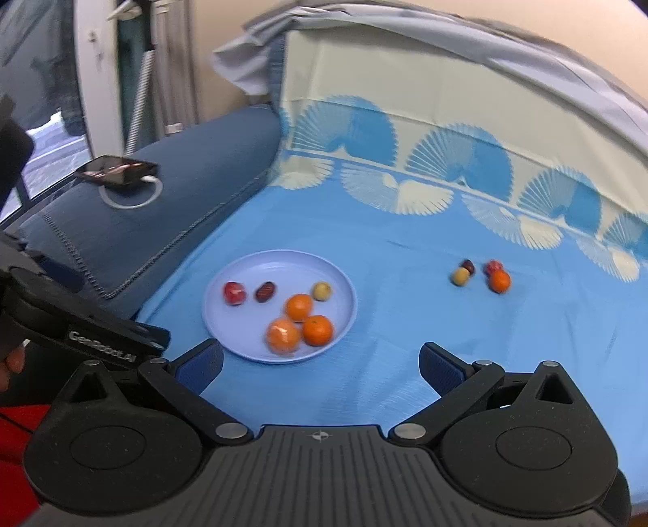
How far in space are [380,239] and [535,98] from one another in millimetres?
542

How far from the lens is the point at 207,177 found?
49.9 centimetres

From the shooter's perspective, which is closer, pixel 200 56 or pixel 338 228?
pixel 338 228

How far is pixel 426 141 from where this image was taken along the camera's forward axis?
0.65 m

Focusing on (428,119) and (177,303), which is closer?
(177,303)

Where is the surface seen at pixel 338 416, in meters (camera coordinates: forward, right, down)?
(0.285, 0.016, 0.147)

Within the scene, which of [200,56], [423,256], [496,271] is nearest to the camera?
[496,271]

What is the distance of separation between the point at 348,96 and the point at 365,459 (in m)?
0.77

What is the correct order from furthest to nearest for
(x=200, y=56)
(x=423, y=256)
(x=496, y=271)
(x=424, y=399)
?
(x=200, y=56) > (x=423, y=256) > (x=496, y=271) > (x=424, y=399)

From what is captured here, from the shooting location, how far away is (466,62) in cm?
52.6

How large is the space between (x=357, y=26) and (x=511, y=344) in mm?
757

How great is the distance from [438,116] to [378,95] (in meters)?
0.15

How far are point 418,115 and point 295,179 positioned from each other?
343 millimetres

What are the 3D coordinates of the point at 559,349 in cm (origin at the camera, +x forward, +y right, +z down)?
(34.2, 35.5, 11.6)

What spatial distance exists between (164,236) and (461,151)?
662 millimetres

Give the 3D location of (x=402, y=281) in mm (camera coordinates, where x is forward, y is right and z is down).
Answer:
(461, 124, 15)

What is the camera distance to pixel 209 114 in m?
1.03

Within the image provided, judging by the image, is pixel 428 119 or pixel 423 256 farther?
pixel 428 119

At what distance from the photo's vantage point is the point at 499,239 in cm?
55.4

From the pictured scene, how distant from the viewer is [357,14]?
0.55m

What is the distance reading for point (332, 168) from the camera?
0.73 metres

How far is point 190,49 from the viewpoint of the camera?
0.82 m

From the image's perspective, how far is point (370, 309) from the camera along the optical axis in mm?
415
